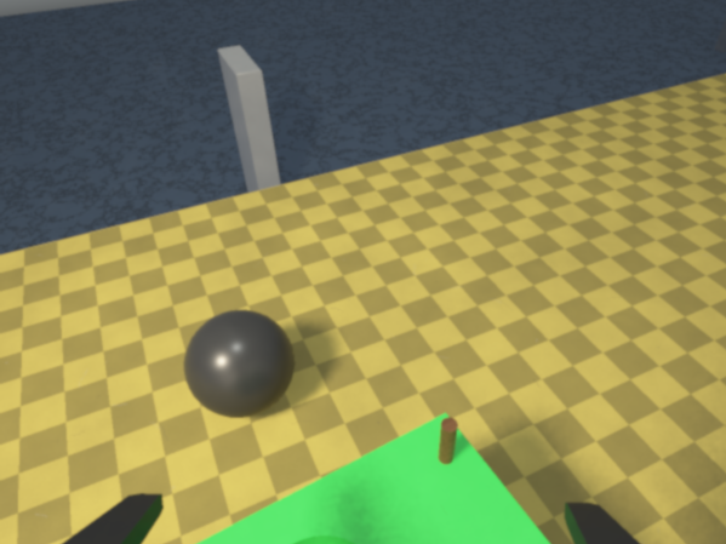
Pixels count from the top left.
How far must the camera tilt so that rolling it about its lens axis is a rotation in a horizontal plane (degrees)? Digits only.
50
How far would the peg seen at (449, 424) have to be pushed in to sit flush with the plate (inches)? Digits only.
0.8
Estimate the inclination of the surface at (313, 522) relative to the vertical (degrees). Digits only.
90
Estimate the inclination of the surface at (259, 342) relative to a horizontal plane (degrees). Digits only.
36
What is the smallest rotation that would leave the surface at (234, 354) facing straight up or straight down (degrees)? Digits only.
34
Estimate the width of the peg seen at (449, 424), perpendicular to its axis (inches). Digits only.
0.2
